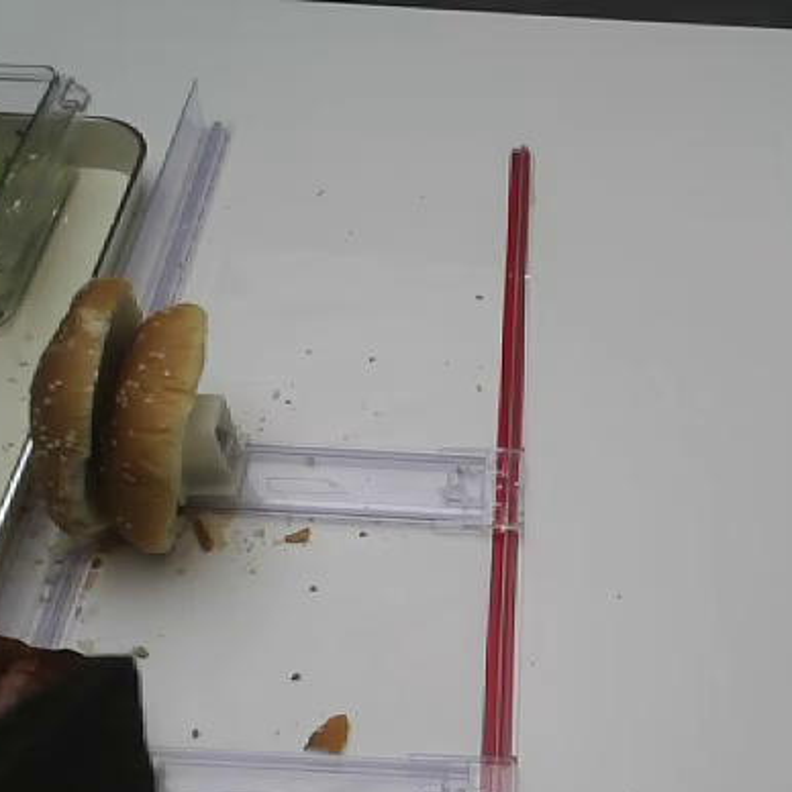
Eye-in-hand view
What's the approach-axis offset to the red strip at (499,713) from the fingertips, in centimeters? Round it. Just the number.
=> 19
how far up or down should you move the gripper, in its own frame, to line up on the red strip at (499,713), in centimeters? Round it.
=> 13 down
